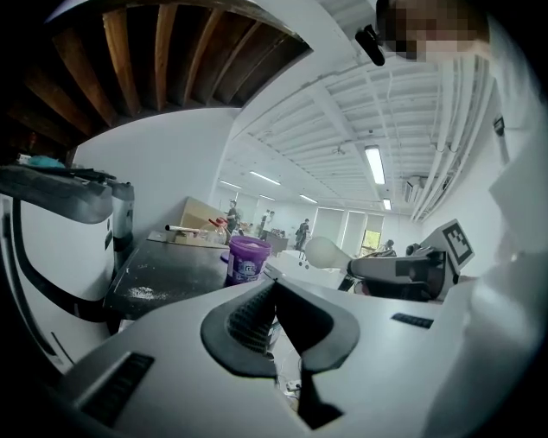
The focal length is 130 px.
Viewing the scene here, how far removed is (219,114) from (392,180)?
334.0 cm

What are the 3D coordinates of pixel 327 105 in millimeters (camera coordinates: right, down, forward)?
(580, -1231, 1091)

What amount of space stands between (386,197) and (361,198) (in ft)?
3.681

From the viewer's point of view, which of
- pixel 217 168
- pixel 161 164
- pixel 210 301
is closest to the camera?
pixel 210 301

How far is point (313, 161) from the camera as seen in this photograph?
9.306 feet

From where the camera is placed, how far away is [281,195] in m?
4.751

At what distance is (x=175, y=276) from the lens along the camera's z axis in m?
0.360

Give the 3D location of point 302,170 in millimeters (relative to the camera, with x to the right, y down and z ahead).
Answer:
(764, -1318, 3385)

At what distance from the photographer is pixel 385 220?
3728mm

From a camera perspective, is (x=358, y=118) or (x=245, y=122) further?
(x=245, y=122)

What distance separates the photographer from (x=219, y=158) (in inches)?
61.51

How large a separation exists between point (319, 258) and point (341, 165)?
310.7 centimetres

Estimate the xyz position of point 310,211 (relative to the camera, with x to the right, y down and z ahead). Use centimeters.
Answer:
(131.8, -27.8, 458.9)

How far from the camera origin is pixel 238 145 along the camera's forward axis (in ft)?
9.266

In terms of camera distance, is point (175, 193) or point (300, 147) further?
point (300, 147)

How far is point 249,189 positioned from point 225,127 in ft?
10.400

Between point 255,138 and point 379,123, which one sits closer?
point 379,123

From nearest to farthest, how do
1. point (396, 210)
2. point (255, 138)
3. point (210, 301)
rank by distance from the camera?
1. point (210, 301)
2. point (255, 138)
3. point (396, 210)

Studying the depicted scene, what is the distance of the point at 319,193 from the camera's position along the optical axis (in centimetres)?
465.8

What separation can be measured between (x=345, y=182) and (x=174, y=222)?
13.070 ft

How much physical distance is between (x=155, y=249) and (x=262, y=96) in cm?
167.3

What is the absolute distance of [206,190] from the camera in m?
1.536

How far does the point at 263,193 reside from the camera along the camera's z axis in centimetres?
479.2
